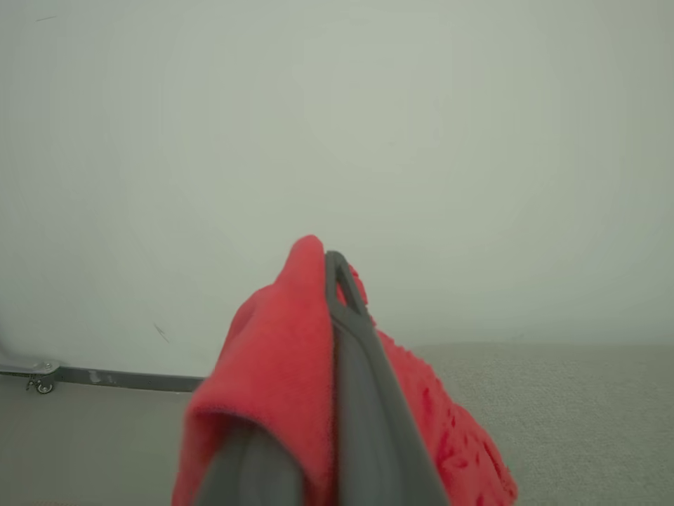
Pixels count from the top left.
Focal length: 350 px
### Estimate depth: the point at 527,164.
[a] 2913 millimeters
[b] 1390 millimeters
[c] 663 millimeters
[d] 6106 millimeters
[c] 663 millimeters

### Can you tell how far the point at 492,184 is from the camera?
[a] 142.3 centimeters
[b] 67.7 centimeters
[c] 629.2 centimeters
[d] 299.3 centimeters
[b] 67.7 centimeters

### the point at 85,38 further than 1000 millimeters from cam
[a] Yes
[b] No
[b] No

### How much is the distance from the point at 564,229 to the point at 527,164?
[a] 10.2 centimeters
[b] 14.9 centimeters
[b] 14.9 centimeters

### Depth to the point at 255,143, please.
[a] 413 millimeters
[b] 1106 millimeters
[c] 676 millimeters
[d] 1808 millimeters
[c] 676 millimeters

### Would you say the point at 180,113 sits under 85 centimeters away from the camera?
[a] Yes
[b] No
[a] Yes

